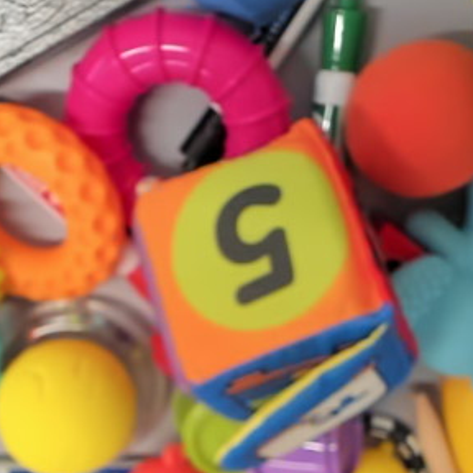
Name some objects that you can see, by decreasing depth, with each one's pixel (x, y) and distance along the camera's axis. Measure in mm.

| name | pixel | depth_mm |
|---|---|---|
| pink ring | [133, 56] | 320 |
| orange number cube | [261, 268] | 276 |

